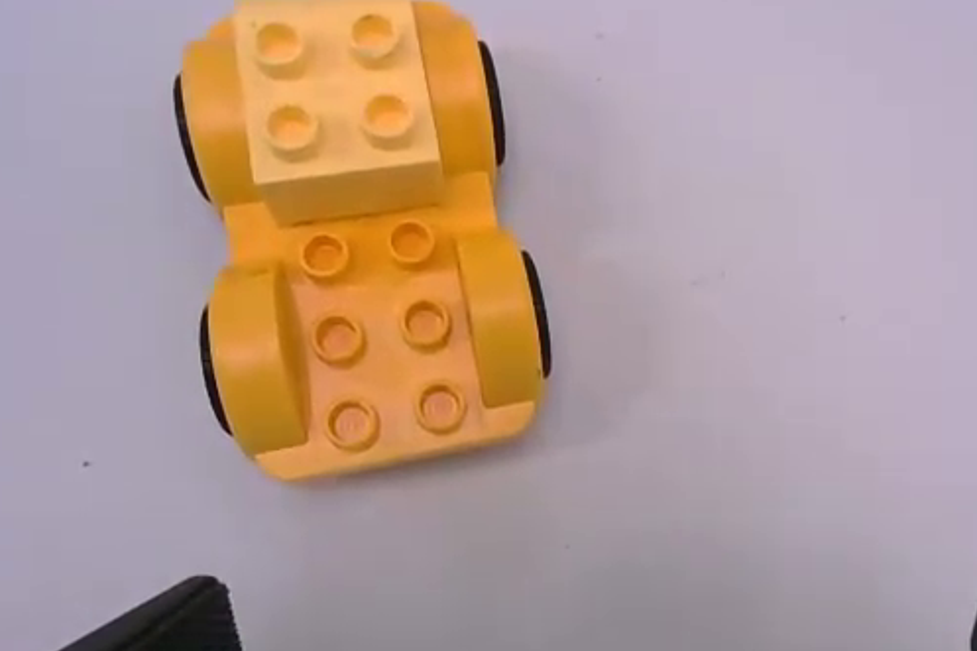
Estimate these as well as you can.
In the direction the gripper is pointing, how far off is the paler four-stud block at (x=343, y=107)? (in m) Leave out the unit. 0.070
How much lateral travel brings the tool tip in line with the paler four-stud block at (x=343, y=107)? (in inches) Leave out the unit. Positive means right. -1.8
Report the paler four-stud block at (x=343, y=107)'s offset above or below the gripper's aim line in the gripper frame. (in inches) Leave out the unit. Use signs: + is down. -1.9
